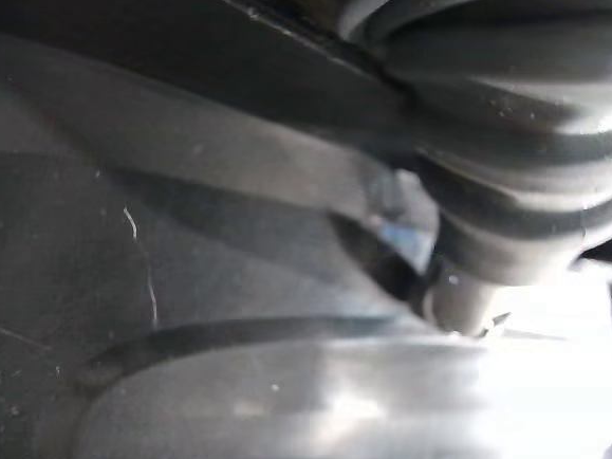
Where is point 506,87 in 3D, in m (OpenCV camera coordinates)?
(0.038, -0.027, 0.061)

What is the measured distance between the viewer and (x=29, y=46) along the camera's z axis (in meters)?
0.085

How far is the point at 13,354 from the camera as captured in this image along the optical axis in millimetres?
96

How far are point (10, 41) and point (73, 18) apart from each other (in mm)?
20

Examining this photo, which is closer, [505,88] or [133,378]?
[505,88]

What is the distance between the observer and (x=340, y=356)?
0.129 metres

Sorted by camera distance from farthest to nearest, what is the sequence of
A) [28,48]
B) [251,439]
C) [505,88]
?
[251,439] > [28,48] > [505,88]

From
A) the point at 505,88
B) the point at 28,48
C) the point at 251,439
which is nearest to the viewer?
the point at 505,88

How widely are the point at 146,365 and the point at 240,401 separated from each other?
3.6cm

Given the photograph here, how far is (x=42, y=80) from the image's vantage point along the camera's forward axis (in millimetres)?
90

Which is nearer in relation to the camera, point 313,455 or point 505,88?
point 505,88

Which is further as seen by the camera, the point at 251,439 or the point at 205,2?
the point at 251,439

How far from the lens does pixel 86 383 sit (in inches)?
4.08

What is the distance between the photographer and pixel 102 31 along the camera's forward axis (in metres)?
0.082

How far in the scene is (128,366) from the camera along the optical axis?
10.7 centimetres

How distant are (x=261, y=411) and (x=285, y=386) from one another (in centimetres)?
1.3

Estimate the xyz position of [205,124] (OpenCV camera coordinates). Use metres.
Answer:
(-0.030, -0.032, 0.101)

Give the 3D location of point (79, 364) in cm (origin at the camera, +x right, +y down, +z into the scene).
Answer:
(-7.2, 4.3, 10.3)

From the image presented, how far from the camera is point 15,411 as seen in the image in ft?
0.316

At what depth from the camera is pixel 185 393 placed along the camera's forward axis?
112 millimetres

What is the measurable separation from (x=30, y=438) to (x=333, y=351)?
10.1 centimetres

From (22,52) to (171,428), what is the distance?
0.393ft

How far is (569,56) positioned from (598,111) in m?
0.015
